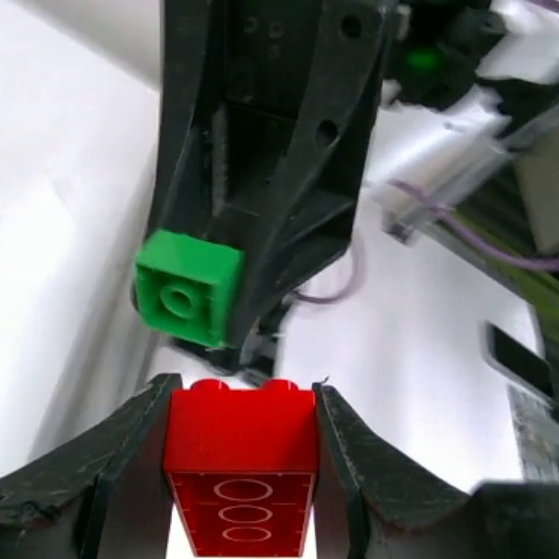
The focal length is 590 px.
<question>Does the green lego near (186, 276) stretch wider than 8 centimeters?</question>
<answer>nope</answer>
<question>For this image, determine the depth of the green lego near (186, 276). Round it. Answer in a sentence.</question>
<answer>The camera is separated from the green lego near (186, 276) by 0.19 meters.</answer>
